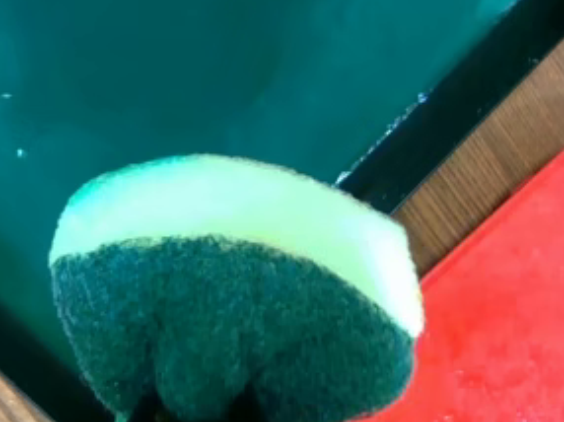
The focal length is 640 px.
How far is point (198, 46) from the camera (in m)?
0.24
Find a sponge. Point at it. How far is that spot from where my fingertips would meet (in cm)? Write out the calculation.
Where the fingertips would meet: at (195, 420), depth ≈ 9.5 cm
Sponge: at (233, 277), depth ≈ 7.7 cm
Forward = object depth − fingertip depth = 7.7 − 9.5 = -1.8 cm
Right of the fingertips ≈ 0.5 cm
Down from the fingertips ≈ -2.4 cm
Distance = √(forward² + right² + down²) = √((-1.8)² + 0.5² + (-2.4)²) = 3.0 cm
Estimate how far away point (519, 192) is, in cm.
27.5
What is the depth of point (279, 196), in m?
0.08
